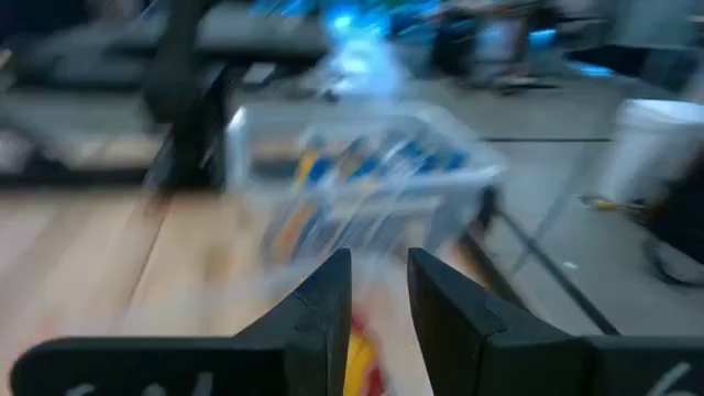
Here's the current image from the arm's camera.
Prompt: Work out how far the surface at column 25, row 333 is from the surface at column 655, row 30. Answer in centimetres. Just the number.
Response: 583.4

Prompt: Are the camera and the surface at column 110, row 145 more than 25 centimeters apart? Write 1 for yes and 0 for no.
Response: 1

Prompt: How far is the surface at column 294, row 189 from me, looking through this camera? Answer in centimetres. Just the number.
Response: 29.1

Prompt: Of the two, the surface at column 532, row 210 and the surface at column 655, row 30, which one is farther back?
Response: surface at column 655, row 30

Prompt: I'm wondering how far the surface at column 110, row 145 is from the surface at column 294, row 189. Answer in centimetres. Just the number.
Response: 50.6

Prompt: Verify: the surface at column 487, row 177 has smaller depth from the camera than the surface at column 636, row 162. Write 1 for yes and 0 for no.
Response: 1

Prompt: Estimate depth: the surface at column 25, row 333. Answer in centimetres. Just the number.
Response: 32.6

